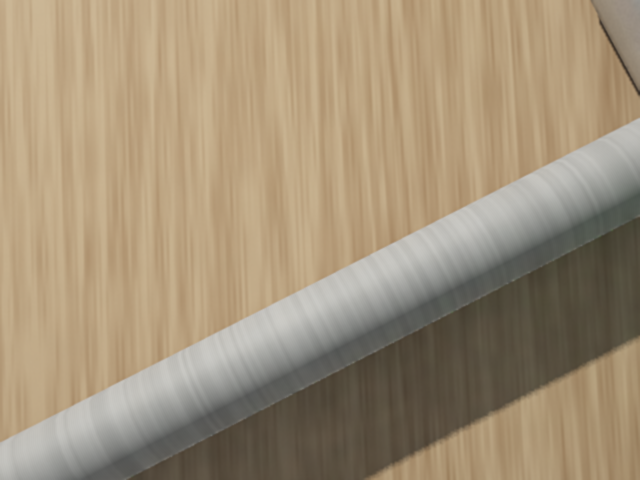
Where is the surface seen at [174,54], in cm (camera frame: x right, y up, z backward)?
(-4.4, 5.6, -25.7)

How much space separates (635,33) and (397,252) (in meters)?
0.092

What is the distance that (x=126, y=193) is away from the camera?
254 mm

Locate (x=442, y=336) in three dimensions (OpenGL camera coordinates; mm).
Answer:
(36, -29, -252)

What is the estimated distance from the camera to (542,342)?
0.826 feet

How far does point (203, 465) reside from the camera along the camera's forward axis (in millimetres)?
248

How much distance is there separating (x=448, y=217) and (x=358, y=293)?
35 mm

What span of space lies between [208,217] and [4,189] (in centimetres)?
6.2

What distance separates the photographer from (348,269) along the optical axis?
0.235 metres

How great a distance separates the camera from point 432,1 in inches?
10.20

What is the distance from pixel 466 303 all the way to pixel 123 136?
11.3cm

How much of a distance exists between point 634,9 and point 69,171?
0.558 ft

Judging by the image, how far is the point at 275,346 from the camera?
0.740 feet

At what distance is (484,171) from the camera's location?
0.255 metres

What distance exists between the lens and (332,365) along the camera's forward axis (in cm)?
23.0

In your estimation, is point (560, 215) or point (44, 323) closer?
point (560, 215)

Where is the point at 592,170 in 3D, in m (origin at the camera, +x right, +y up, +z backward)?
(0.075, 0.019, -0.231)

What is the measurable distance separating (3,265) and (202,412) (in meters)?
0.079

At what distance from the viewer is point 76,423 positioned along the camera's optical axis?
22.6 centimetres

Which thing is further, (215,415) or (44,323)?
(44,323)
